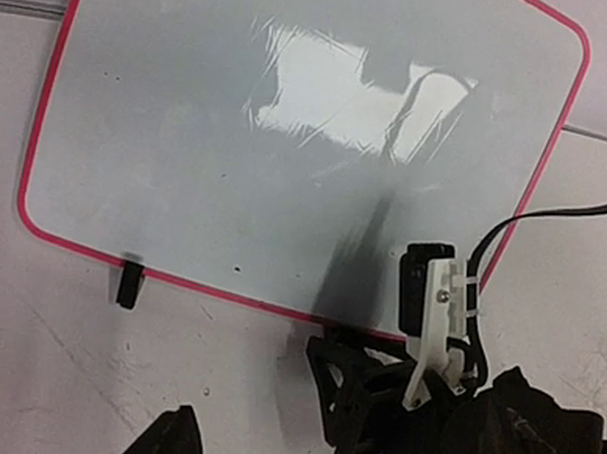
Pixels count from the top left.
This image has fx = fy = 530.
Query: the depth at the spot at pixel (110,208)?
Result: 0.346 metres.
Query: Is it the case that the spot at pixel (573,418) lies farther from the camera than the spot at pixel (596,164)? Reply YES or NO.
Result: NO.
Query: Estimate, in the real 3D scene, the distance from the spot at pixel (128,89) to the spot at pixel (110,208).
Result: 0.082 metres.
